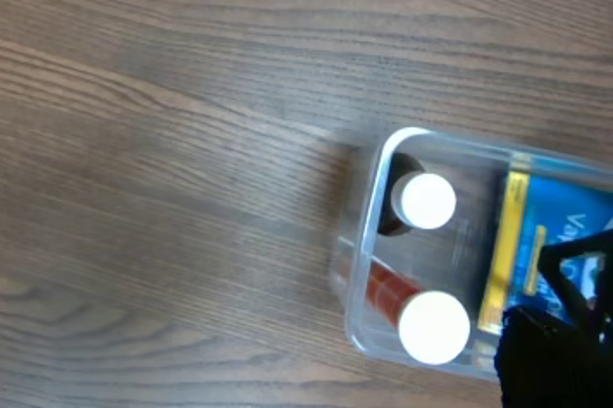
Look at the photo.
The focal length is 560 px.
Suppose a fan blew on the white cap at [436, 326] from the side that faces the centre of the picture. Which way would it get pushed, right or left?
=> right
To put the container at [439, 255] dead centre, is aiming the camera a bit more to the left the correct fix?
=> no
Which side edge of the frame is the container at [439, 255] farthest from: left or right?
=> left
